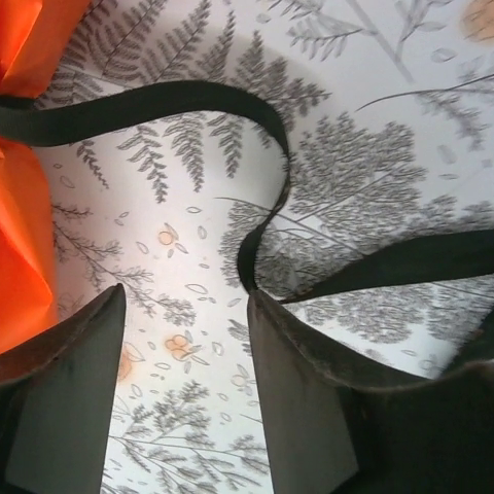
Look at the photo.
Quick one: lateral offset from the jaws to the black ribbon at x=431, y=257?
The lateral move that lines the hand up with the black ribbon at x=431, y=257 is 112 millimetres to the right.

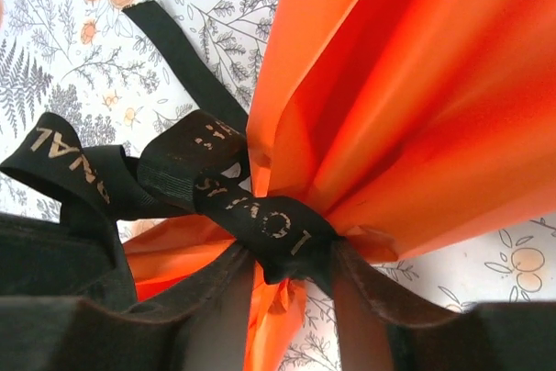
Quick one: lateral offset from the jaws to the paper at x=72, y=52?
The lateral move that lines the hand up with the paper at x=72, y=52 is 202 millimetres to the left.

